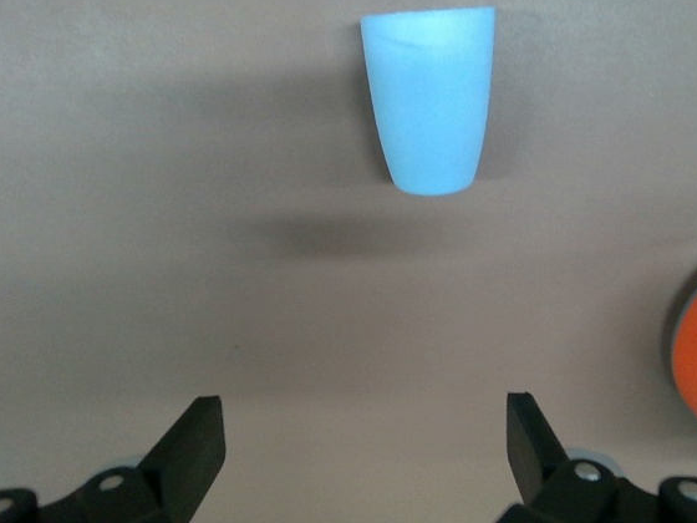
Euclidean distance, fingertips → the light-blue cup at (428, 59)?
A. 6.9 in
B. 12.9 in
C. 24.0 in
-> A
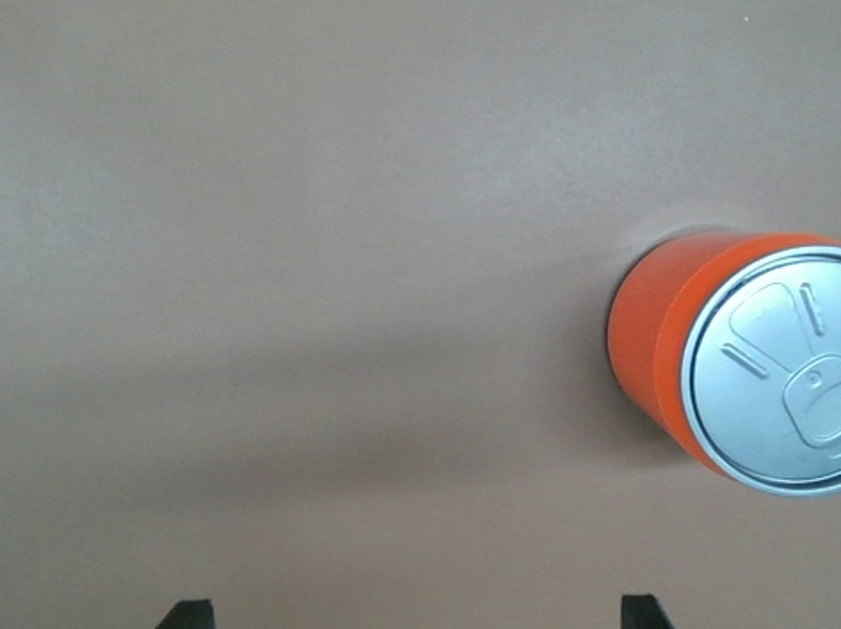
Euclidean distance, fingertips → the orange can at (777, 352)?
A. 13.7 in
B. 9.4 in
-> A
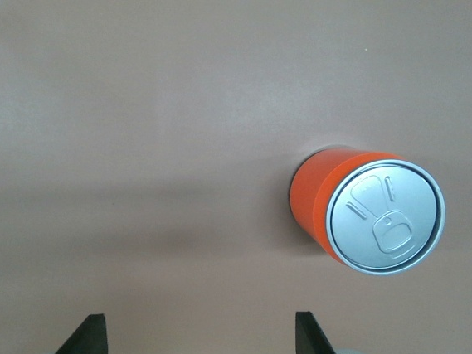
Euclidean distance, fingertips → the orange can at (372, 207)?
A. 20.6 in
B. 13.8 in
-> B
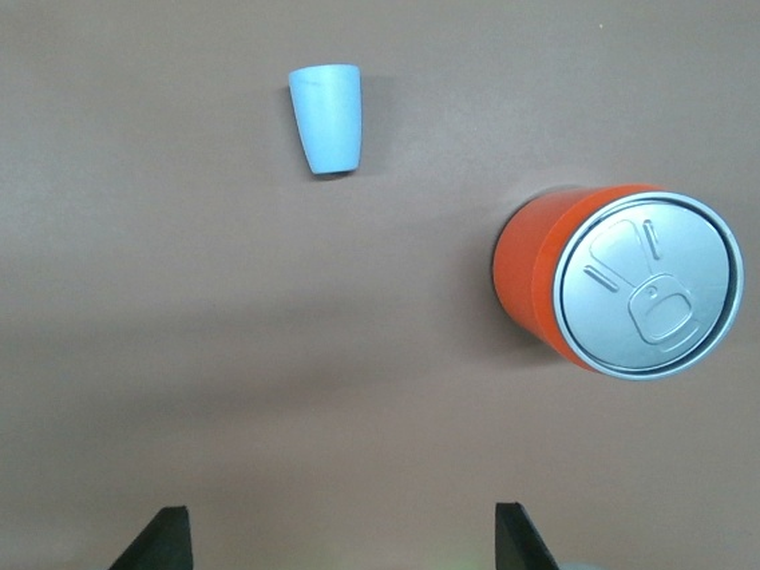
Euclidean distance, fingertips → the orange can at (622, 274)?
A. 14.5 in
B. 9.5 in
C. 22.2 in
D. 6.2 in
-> A
